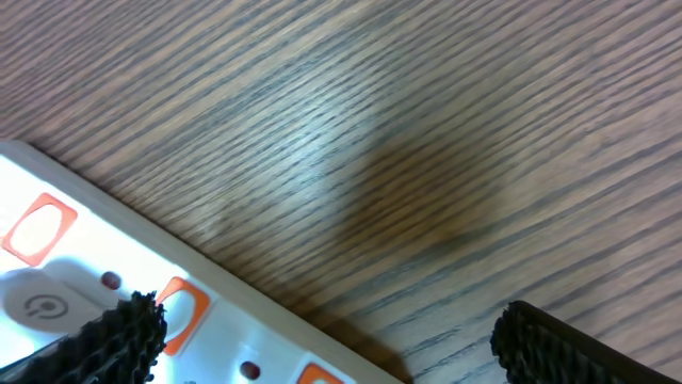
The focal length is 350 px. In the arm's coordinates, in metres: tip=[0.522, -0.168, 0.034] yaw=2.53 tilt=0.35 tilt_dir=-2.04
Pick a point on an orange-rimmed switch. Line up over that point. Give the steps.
Orange-rimmed switch: pixel (36, 233)
Going straight down, the gripper lands at: (342, 275)
Gap right in the image: about -0.101 m
Gap up in the image: about 0.018 m
Image right, in the arm's axes = (cos(yaw), sin(yaw)) = (cos(2.53), sin(2.53)) = (-0.819, 0.574)
Image up, in the arm's axes = (-sin(yaw), cos(yaw)) = (-0.574, -0.819)
Move = gap right * image right + gap up * image up = -0.101 * (-0.819, 0.574) + 0.018 * (-0.574, -0.819) = (0.072, -0.073) m
New position = tip + move = (0.522, -0.168) + (0.072, -0.073) = (0.594, -0.241) m
Length of the move = sqrt(0.072^2 + (-0.073)^2) = 0.103 m
Lined up before the move (within 0.02 m)? 0.103 >= 0.02, so no
